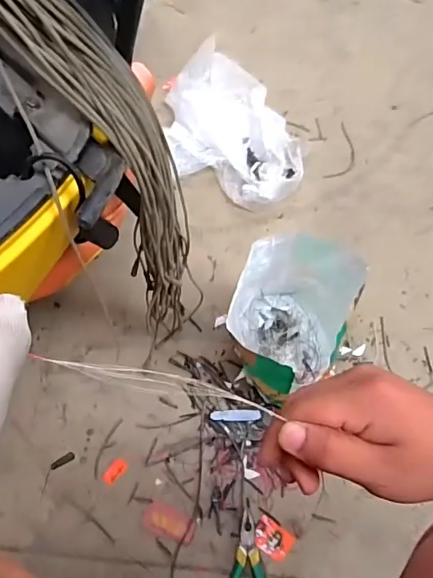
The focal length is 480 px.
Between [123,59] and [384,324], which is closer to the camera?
[123,59]

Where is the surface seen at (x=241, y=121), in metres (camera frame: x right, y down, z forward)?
(0.057, -0.399, 1.239)

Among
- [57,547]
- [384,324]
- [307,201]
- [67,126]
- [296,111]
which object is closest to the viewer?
[67,126]

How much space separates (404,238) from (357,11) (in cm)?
83.4

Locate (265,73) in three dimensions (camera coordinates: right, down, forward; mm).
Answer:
(127, -566, 1381)

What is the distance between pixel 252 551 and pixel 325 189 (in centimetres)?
81.0

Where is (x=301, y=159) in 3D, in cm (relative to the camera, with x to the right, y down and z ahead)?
(20.1, -30.2, 121.5)

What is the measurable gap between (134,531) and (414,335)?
67.2cm

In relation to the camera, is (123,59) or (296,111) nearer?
(123,59)

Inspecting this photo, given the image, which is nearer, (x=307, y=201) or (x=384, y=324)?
(x=384, y=324)

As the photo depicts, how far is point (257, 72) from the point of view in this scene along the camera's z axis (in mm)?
1379

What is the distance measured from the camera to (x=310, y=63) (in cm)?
138.1

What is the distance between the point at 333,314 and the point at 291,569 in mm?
463

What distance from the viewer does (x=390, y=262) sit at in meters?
1.075

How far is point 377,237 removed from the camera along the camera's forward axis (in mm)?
1069

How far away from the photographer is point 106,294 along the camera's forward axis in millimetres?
956

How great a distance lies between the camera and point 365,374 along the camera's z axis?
0.275 metres

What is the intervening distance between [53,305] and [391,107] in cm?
100.2

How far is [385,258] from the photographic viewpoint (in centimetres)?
107.4

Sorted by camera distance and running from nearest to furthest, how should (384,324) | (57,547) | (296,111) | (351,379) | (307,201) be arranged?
(351,379), (57,547), (384,324), (307,201), (296,111)

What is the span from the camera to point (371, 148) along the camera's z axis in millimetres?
1276

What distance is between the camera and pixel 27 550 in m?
0.741

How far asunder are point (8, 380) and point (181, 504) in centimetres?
66.2
